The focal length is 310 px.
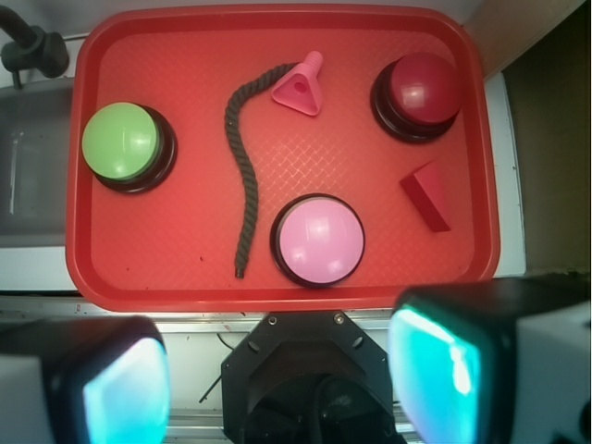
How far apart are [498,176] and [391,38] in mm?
183

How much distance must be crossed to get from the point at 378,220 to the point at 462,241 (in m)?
0.087

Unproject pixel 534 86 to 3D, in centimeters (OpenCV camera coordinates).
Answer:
(25.4, -14.0, 27.9)

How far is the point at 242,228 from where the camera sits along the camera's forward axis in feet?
0.960

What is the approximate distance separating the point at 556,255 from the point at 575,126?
0.393 feet

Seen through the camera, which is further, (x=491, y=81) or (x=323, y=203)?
(x=491, y=81)

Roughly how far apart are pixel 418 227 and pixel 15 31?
1.426 feet

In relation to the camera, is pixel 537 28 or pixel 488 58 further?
pixel 488 58

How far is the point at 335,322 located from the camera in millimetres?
277

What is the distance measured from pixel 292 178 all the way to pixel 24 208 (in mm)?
281

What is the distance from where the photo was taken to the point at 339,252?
261mm

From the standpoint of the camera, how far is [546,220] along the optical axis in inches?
11.00

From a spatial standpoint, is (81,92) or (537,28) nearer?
(537,28)

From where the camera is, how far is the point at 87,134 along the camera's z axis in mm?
265

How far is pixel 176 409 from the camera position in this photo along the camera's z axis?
0.285m

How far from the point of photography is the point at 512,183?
1.008 feet

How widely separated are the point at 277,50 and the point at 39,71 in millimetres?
265

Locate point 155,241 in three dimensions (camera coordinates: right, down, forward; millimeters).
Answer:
(-121, 15, 293)

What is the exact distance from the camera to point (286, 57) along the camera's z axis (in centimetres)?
30.6

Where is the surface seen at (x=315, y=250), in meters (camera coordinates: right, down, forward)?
(0.030, 0.020, 0.260)

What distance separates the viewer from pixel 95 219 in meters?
0.294
